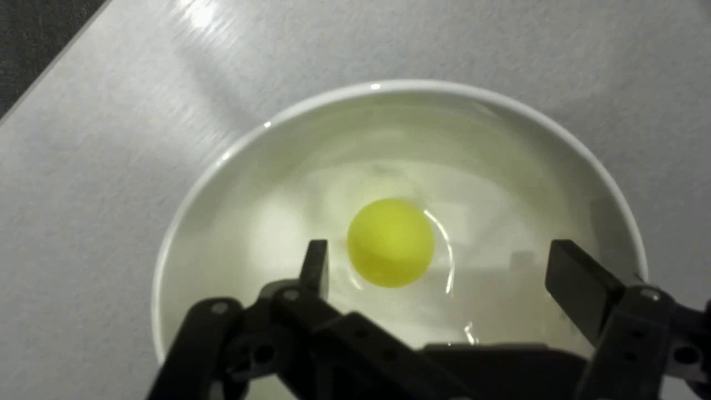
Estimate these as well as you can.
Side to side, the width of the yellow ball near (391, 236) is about 4 centimetres.
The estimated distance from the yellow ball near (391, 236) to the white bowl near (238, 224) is 7 centimetres.
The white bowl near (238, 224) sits 17 centimetres from the camera.
